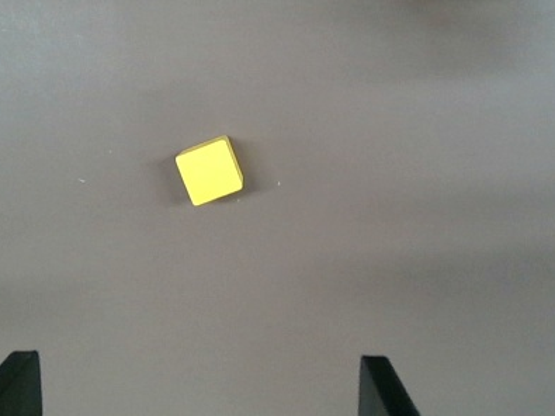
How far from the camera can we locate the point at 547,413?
2.048 feet

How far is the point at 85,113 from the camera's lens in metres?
0.522

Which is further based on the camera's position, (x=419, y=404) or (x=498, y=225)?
(x=419, y=404)

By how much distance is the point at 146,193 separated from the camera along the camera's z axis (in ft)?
1.786

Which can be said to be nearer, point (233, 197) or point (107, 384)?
point (233, 197)

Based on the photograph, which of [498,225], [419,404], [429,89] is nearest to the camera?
[429,89]

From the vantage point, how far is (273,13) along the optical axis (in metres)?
0.511

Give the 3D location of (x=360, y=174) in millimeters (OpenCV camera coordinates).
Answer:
(82, -34, 552)

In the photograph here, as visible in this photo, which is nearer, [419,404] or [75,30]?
[75,30]

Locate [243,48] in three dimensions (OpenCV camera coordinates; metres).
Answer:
(-0.033, -0.155, 0.517)

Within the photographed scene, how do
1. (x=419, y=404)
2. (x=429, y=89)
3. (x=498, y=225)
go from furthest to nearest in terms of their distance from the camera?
(x=419, y=404)
(x=498, y=225)
(x=429, y=89)

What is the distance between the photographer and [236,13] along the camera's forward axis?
0.509m

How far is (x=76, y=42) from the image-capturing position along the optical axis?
50.6cm

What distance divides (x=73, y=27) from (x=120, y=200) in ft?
0.576

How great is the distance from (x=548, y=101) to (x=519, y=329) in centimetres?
23.9

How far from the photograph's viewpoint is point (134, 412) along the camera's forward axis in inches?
23.57

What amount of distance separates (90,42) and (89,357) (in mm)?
330

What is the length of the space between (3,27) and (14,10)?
20 mm

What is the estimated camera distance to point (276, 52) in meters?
0.519

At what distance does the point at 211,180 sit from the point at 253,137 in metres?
0.074

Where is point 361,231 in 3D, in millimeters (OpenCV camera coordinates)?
(85, 23, 565)

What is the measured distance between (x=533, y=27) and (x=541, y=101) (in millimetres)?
73

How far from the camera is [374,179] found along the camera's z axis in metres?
0.554
